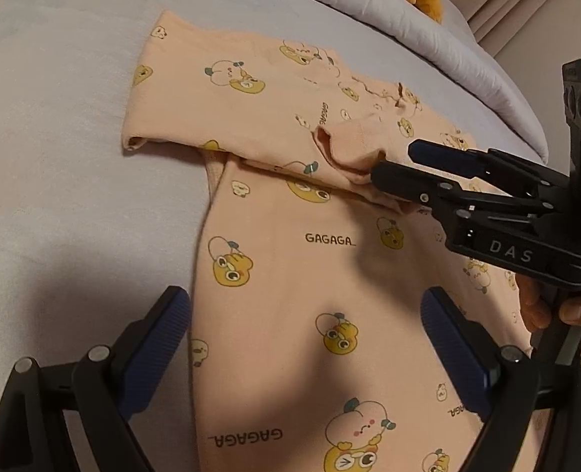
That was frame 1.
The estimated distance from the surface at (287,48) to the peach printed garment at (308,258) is 20.7 cm.
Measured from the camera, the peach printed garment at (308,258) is 17.5 cm away.
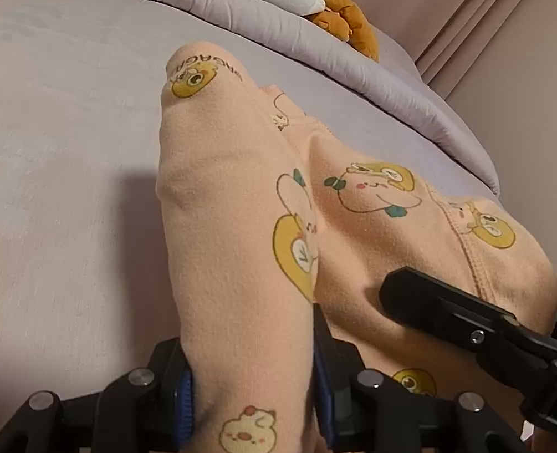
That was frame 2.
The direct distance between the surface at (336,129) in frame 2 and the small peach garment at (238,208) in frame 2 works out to 41.6 cm.
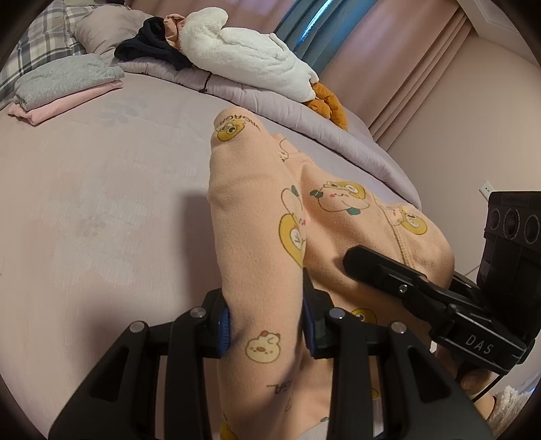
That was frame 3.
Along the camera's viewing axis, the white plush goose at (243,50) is 39.4 cm out.
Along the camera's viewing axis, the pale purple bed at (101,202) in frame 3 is 15.3 cm out.
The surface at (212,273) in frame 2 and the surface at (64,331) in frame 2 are 9.4 cm apart.
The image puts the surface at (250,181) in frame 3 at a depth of 10.2 cm.
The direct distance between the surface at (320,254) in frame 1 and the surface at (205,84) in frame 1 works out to 13.8 cm.
